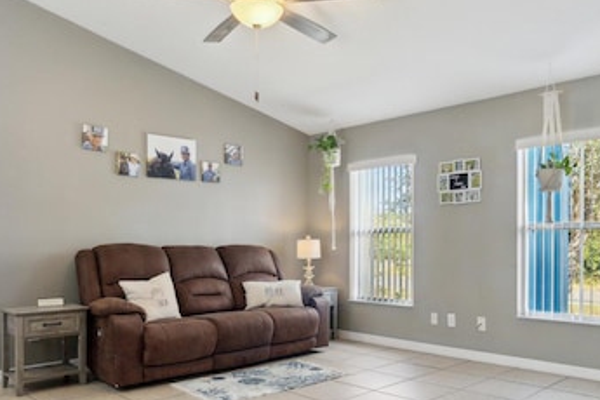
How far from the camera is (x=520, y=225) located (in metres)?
4.72

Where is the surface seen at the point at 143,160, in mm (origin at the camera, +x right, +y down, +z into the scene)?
(-1527, -360, 5476)

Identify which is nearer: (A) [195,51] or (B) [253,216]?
(A) [195,51]

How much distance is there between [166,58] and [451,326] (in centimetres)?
388

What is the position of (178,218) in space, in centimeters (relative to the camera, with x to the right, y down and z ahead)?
(-125, 21, 567)

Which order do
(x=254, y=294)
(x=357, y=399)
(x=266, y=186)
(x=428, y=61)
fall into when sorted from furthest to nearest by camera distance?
1. (x=266, y=186)
2. (x=254, y=294)
3. (x=428, y=61)
4. (x=357, y=399)

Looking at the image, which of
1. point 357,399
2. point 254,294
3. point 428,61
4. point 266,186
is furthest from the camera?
point 266,186

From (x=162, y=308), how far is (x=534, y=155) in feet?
11.8

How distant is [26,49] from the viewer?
15.9 feet

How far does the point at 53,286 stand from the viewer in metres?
4.82

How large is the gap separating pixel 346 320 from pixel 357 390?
230cm

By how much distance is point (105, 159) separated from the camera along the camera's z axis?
5218 mm

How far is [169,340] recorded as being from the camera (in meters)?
4.26

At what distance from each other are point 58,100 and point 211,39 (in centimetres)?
187

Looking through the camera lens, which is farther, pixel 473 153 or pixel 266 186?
pixel 266 186

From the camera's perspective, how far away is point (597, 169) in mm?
4307

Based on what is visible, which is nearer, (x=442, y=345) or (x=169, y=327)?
(x=169, y=327)

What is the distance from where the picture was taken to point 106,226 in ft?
17.0

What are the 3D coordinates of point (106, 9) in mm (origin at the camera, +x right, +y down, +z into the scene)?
(-1584, -1557, 4765)

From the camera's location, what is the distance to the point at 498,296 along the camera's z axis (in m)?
4.82

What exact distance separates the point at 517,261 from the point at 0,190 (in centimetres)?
448

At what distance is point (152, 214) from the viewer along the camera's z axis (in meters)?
5.47

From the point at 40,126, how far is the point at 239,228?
2.22 meters
